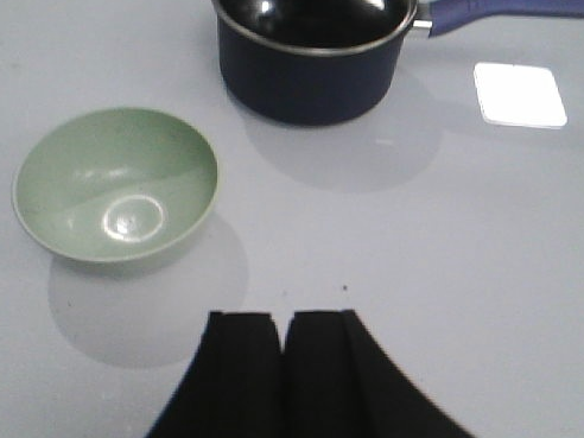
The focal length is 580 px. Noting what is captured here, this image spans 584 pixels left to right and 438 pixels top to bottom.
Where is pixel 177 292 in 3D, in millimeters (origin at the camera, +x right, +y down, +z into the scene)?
(-80, 51, 406)

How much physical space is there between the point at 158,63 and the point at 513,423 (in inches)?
16.14

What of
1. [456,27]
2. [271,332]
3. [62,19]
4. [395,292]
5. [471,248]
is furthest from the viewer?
[62,19]

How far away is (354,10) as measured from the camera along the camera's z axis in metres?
0.453

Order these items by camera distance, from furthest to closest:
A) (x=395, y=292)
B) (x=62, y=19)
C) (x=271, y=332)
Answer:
(x=62, y=19), (x=395, y=292), (x=271, y=332)

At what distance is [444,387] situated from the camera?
383 millimetres

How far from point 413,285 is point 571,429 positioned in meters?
0.128

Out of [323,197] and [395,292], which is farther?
[323,197]

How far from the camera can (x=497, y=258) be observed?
17.54 inches

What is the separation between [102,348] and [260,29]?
0.837 feet

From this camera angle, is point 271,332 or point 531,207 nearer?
point 271,332

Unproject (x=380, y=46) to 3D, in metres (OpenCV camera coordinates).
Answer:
(0.068, -0.132, 0.447)

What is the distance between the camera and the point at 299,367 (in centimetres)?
10.0

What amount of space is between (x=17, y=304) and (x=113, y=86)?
0.714 feet

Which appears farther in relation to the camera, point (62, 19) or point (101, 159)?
point (62, 19)

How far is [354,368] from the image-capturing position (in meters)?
0.097

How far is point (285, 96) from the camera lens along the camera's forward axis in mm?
474

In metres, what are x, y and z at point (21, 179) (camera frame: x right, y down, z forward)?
(-0.180, -0.026, 0.385)

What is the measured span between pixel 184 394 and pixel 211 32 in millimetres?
529

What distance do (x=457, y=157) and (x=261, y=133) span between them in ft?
0.550

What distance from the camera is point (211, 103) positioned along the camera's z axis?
0.515m

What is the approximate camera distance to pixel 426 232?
45.3cm

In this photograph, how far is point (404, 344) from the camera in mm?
398
